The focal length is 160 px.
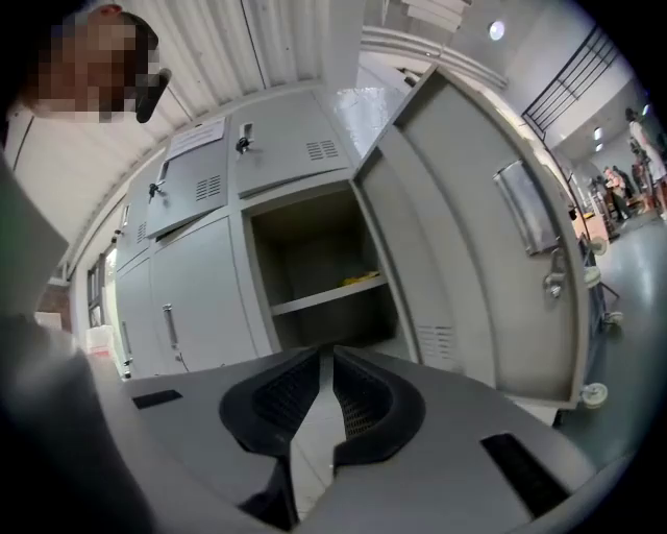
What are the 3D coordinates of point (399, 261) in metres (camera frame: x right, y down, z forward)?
(0.122, -0.012, 0.269)

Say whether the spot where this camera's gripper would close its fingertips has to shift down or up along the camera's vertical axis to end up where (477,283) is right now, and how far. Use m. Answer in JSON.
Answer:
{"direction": "up", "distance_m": 0.036}

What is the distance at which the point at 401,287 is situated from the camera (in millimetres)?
271

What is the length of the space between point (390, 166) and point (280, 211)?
9.97 inches

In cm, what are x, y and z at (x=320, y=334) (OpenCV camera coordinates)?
(-4.3, 25.9, 59.0)

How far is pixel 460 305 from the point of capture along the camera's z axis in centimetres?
17.1

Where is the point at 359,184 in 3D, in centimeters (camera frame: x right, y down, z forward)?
(5.7, -17.4, 30.3)

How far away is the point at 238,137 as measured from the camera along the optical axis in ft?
1.096

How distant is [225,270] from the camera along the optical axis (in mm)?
279

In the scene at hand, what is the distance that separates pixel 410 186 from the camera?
7.73 inches

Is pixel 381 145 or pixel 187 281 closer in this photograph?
pixel 381 145

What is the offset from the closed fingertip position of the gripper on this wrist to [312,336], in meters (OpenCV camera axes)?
(-0.069, 0.215, 0.480)

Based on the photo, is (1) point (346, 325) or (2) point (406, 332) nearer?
(2) point (406, 332)

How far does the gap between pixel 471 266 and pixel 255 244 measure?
37.0cm

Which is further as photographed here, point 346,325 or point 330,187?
point 346,325

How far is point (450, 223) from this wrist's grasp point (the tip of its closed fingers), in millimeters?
192

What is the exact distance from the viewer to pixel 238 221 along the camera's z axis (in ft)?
0.965

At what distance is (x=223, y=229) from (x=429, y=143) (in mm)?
386

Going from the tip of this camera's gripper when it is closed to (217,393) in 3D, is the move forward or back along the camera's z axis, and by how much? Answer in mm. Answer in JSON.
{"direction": "back", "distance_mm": 68}

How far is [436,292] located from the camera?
208 millimetres

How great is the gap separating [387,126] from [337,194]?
19.0 centimetres

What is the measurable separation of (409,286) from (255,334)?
0.288 meters

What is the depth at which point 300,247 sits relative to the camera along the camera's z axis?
628 millimetres

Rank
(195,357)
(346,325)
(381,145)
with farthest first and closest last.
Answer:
(346,325)
(195,357)
(381,145)

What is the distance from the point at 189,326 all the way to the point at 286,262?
406 millimetres

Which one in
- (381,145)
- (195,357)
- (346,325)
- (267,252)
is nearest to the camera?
(381,145)

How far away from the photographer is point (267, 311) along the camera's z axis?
0.282 m
